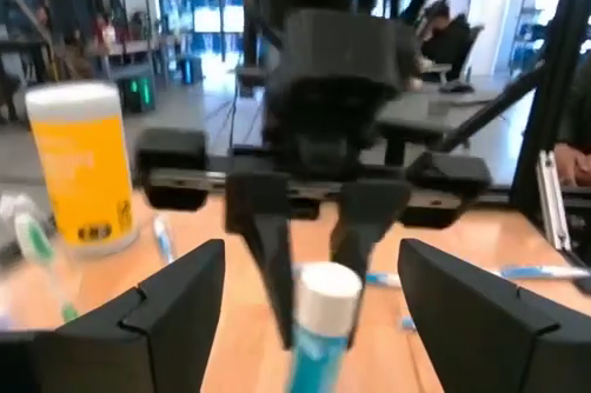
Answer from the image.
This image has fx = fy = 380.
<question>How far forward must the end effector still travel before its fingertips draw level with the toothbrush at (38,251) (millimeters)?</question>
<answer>95 mm.</answer>
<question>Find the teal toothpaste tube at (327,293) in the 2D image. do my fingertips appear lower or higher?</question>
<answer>Higher.</answer>
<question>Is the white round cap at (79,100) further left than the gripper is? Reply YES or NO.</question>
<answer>YES.</answer>
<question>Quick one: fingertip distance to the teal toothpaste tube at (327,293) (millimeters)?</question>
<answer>34 mm.</answer>
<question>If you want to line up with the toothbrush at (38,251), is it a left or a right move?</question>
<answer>Left.</answer>
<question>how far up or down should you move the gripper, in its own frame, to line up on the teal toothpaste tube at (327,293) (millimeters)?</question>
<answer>Down by 28 mm.</answer>
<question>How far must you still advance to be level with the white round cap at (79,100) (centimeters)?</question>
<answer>35.1 cm.</answer>
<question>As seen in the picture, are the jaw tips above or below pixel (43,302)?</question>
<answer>Above.</answer>
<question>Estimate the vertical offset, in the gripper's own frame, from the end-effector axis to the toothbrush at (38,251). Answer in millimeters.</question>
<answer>Down by 55 mm.</answer>
